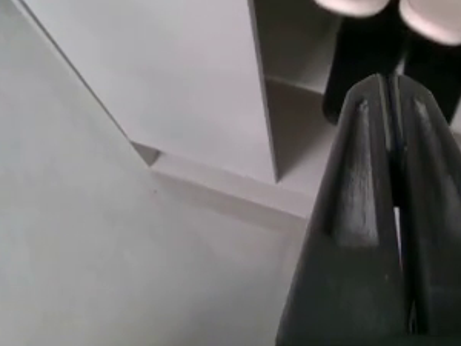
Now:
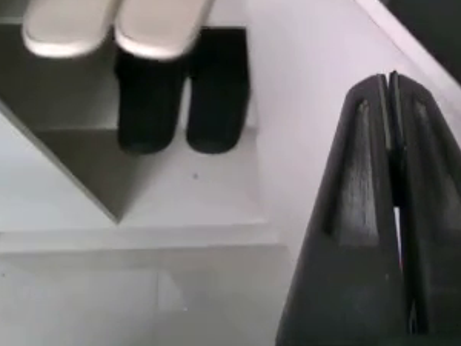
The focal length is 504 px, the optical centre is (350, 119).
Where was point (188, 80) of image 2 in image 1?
[402, 66]
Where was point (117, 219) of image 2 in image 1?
[278, 176]
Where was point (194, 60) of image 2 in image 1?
[419, 48]
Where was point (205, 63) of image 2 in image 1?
[429, 54]
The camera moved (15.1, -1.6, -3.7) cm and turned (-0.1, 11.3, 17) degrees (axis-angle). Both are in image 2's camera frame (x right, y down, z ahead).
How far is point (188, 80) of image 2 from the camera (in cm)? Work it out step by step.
Same point in image 1: (402, 66)
Lens distortion: small
Without the rotation = (402, 66) rotated by (0.1, -11.3, -17) degrees = (286, 67)
Shift in x = 286 - 188 = 98 px
Pixels from centre = 286 - 350 = -64 px
Depth = (focal length · move right - pixels from centre · move ahead) / shift = (504 · 15.1 - (-64) · (-3.7)) / 98 = (7610.4 - 236.8) / 98 = 7373.6 / 98 = 75.2 cm
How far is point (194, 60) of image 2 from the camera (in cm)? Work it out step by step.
Same point in image 1: (419, 48)
Lens distortion: small
Without the rotation = (419, 48) rotated by (0.1, -11.3, -17) degrees = (297, 45)
Shift in x = 297 - 194 = 103 px
Pixels from centre = 297 - 350 = -53 px
Depth = (focal length · move right - pixels from centre · move ahead) / shift = (504 · 15.1 - (-53) · (-3.7)) / 103 = (7610.4 - 196.1) / 103 = 7414.3 / 103 = 72.0 cm
